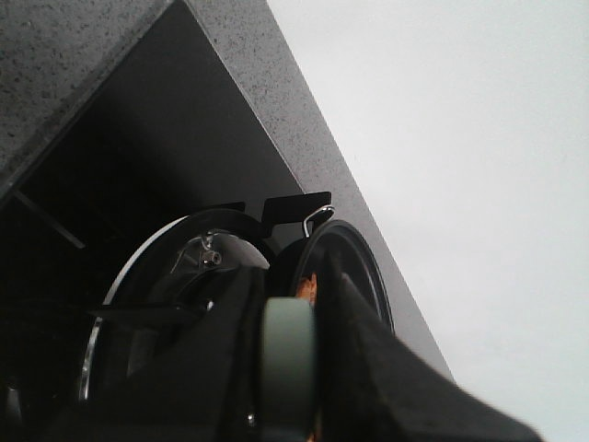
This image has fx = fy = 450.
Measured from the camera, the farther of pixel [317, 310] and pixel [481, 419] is pixel [317, 310].
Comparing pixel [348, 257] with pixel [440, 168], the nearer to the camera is pixel [348, 257].
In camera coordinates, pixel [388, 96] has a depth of 16.3 in.
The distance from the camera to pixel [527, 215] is 18.9 in.
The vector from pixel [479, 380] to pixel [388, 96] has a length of 26.3 in.
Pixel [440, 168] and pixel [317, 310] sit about 15.1 in from each other.
